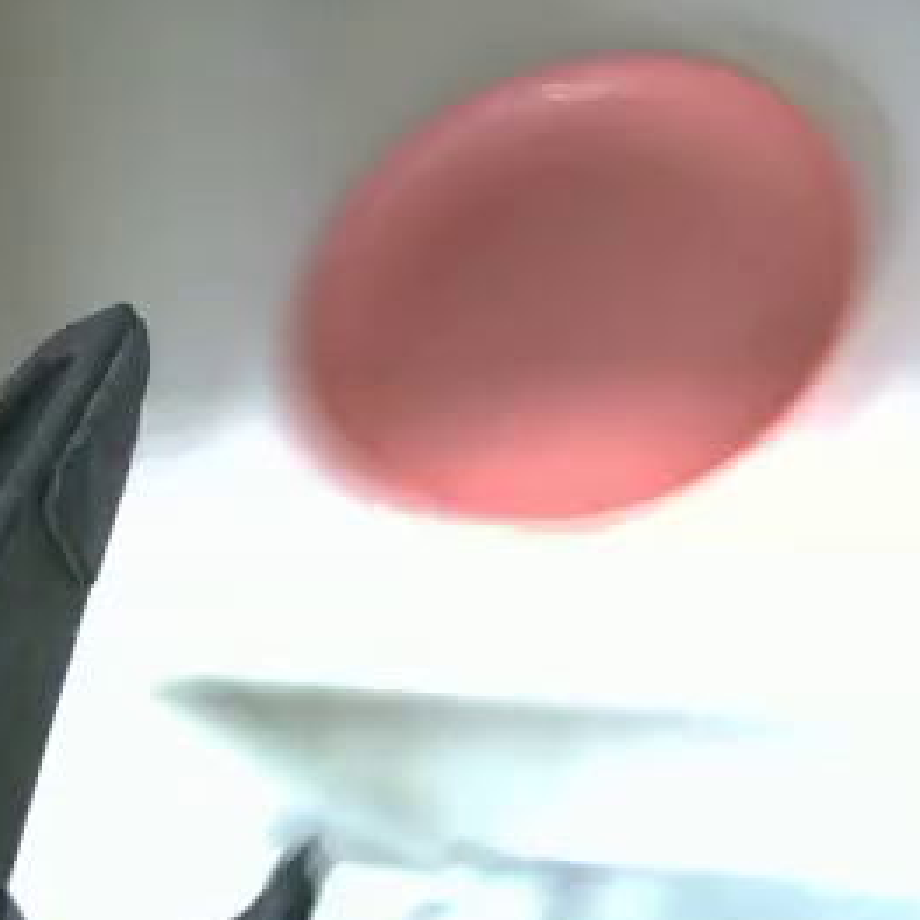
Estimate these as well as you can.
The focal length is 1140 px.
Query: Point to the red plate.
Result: (x=585, y=285)
